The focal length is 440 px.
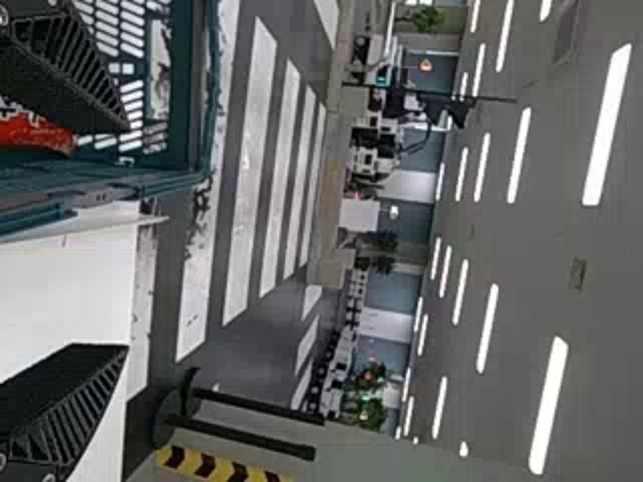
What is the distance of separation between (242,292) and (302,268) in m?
2.679

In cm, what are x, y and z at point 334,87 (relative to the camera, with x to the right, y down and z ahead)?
(17.0, -217.5, 618.1)

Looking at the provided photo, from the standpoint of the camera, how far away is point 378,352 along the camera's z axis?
14462 mm

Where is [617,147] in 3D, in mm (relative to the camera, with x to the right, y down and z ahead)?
(2242, -713, 3508)

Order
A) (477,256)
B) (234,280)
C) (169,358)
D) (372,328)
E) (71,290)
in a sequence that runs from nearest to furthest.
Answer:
(71,290) < (169,358) < (234,280) < (477,256) < (372,328)

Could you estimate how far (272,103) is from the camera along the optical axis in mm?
3604

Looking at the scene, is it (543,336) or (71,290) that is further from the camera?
(543,336)

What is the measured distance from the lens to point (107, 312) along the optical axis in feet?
1.753

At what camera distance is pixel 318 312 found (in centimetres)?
886.1

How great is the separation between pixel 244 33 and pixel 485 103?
7350 mm

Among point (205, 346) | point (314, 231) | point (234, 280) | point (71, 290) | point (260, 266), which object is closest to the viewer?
point (71, 290)

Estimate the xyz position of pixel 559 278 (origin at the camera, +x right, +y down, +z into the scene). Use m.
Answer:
(2.157, 0.340, 4.170)

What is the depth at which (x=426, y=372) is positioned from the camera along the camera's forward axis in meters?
10.758

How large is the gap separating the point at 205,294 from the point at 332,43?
449.5 centimetres

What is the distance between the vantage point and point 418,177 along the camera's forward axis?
1392.4 cm

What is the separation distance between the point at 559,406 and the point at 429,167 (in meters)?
10.809

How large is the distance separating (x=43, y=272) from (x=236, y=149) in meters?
2.646

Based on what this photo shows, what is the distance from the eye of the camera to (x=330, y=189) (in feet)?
23.721

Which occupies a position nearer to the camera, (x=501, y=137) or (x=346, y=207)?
(x=501, y=137)

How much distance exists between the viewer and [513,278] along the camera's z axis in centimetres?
553.4

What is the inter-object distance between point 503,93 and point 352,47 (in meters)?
2.699

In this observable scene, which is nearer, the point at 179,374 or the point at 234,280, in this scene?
the point at 179,374

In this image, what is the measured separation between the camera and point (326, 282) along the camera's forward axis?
22.342 ft
